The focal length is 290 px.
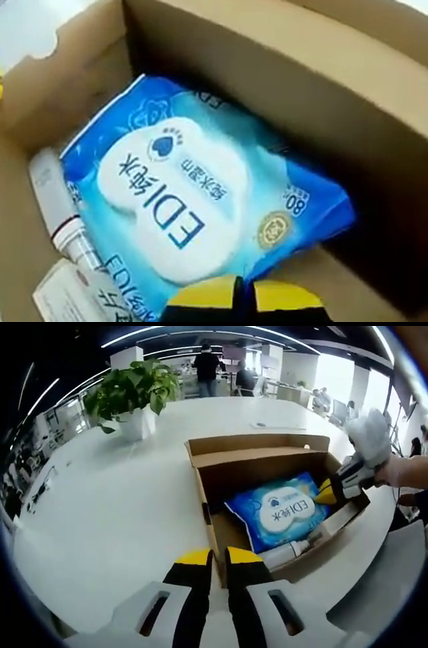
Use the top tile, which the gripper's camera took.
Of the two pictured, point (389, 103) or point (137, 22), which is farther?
point (137, 22)

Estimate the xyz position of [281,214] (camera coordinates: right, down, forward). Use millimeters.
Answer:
(30, 24, 126)

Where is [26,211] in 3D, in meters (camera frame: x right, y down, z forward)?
(-0.123, 0.034, 0.158)

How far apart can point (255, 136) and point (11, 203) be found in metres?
0.155

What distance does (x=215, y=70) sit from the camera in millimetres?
156

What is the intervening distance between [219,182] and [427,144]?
9.8cm

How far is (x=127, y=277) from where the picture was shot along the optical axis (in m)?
0.135

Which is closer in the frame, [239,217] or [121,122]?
[239,217]

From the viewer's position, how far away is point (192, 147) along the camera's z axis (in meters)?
0.163

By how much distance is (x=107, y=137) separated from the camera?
0.635ft

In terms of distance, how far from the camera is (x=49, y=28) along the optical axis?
1.442ft

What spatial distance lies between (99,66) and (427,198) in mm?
244

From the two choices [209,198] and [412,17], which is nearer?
[209,198]

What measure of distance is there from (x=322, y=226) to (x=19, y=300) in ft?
0.449

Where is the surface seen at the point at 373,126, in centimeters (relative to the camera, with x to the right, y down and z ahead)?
(5.5, -1.2, 8.8)

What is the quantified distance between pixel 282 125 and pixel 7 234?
156 millimetres

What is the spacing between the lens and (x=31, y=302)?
10.0 cm

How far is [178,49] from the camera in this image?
0.176 m

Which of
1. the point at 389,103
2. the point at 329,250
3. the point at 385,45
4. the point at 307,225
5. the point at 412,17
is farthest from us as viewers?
the point at 385,45

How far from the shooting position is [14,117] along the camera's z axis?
7.57 inches

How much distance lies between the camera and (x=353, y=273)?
0.431 feet

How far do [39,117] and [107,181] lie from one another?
0.100m

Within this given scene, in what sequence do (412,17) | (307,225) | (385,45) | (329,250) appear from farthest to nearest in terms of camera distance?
(385,45) > (412,17) > (329,250) > (307,225)
